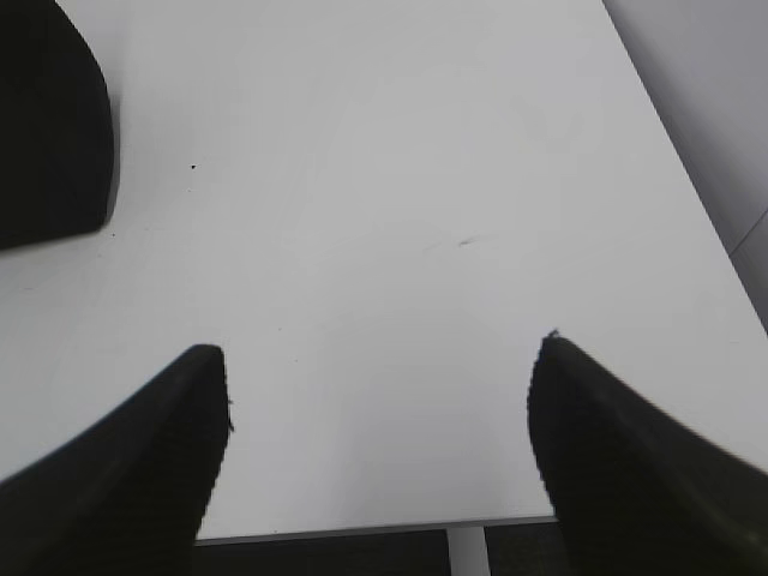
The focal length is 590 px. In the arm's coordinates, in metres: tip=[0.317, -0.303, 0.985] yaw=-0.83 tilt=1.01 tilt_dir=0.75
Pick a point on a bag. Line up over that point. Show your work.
Bag: pixel (54, 133)
Spot straight below the gripper: (383, 551)
Error right in the picture ≈ -0.195 m
Error up in the picture ≈ 0.223 m
Picture right, in the arm's axes = (cos(yaw), sin(yaw)) = (cos(-0.83), sin(-0.83)) = (0.675, -0.738)
Picture up, in the arm's axes = (-sin(yaw), cos(yaw)) = (0.738, 0.675)
Move = error right × picture right + error up × picture up = -0.195 × (0.675, -0.738) + 0.223 × (0.738, 0.675) = (0.033, 0.294) m
New position = tip + move = (0.317, -0.303) + (0.033, 0.294) = (0.350, -0.009) m
Distance to move = √(0.033² + 0.294²) = 0.296 m
Lined up before the move (within 0.02 m)? 0.296 ≥ 0.02, so no
